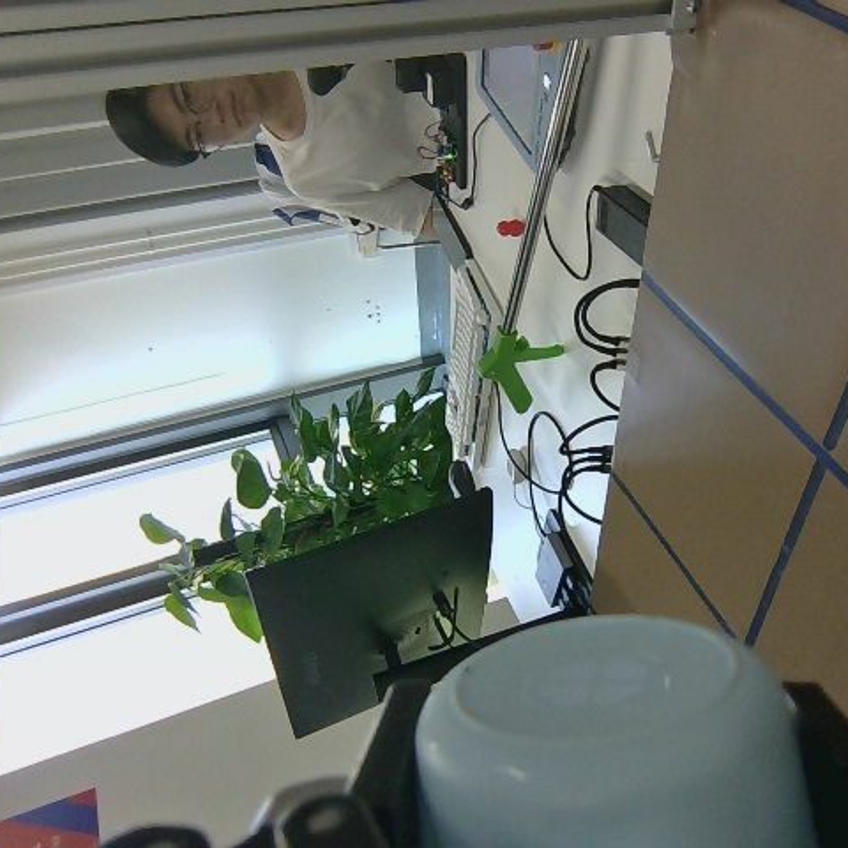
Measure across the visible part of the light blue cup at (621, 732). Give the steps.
True span ≈ 5.8 cm
Opposite edges: (417, 732), (794, 732)
Span in pixels = 794 − 417 = 377 px
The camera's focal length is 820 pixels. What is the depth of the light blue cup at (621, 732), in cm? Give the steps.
Depth = focal length × true span ÷ span in pixels = 820 × 5.8 ÷ 377 = 12.6 cm
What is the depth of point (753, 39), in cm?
50.2
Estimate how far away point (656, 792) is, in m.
0.111
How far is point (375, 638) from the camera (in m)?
1.147
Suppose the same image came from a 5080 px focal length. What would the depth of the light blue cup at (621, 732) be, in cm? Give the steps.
Depth = focal length × true span ÷ span in pixels = 5080 × 5.8 ÷ 377 = 78.2 cm
